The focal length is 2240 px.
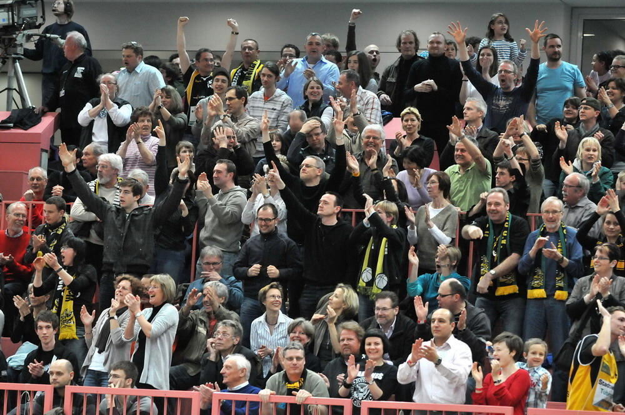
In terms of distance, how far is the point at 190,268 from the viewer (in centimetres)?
2119

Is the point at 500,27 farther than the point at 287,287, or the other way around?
the point at 500,27

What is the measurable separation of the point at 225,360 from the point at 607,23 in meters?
20.2

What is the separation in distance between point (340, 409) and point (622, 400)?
1.96m

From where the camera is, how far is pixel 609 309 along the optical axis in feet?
52.3

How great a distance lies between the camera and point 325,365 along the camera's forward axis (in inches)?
691

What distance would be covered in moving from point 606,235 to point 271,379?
3.53m

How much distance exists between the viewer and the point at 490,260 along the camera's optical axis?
18719mm

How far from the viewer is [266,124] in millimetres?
20656

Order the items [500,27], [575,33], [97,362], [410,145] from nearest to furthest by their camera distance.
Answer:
1. [97,362]
2. [410,145]
3. [500,27]
4. [575,33]

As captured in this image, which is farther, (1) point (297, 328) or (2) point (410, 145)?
(2) point (410, 145)

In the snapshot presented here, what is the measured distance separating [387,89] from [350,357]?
11455mm

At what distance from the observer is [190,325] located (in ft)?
59.6

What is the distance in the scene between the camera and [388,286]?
18.8 metres

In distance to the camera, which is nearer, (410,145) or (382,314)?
(382,314)

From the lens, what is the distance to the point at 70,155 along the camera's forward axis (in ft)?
66.0

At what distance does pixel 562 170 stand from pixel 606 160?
45cm

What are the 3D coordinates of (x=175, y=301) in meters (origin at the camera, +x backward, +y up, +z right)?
(-19.70, -0.83, -1.21)

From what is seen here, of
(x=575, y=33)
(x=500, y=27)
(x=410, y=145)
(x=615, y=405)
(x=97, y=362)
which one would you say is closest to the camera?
(x=615, y=405)

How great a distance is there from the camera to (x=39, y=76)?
3812 centimetres

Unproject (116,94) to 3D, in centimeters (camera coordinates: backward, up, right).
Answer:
(-2502, 127, -219)

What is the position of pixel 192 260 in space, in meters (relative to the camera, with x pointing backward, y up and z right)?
(-21.03, -0.50, -1.13)

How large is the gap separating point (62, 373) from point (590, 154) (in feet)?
18.8
